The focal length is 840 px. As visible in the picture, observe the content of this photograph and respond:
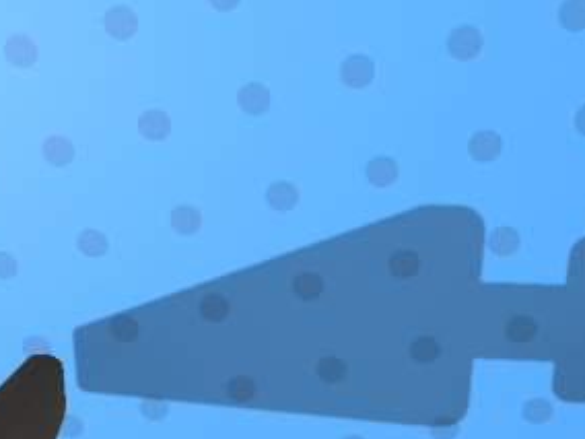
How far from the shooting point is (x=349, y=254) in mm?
141

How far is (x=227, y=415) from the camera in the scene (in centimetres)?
15.2

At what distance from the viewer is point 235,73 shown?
0.131m

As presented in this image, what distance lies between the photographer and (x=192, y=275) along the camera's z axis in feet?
0.468

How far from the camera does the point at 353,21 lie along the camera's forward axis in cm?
12.8

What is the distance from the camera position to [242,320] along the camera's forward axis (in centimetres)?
14.5

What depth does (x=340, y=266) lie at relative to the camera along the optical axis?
14.1 cm

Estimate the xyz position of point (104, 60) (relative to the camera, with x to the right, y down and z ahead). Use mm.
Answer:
(-30, -25, 131)

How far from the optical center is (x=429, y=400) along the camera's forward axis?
150 mm

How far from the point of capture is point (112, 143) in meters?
0.135
